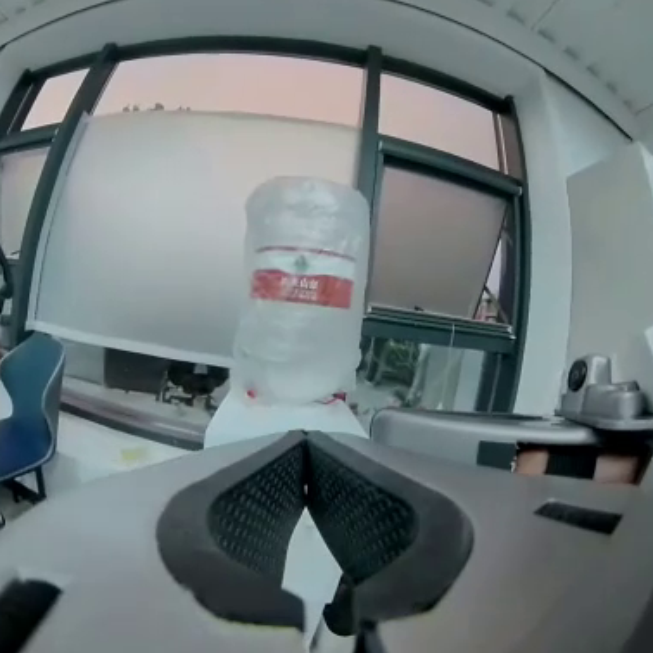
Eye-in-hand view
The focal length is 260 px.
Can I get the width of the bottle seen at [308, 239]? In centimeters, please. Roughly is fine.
21
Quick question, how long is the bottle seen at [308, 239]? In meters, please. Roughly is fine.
0.42
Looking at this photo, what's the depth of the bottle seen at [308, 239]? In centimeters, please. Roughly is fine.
45
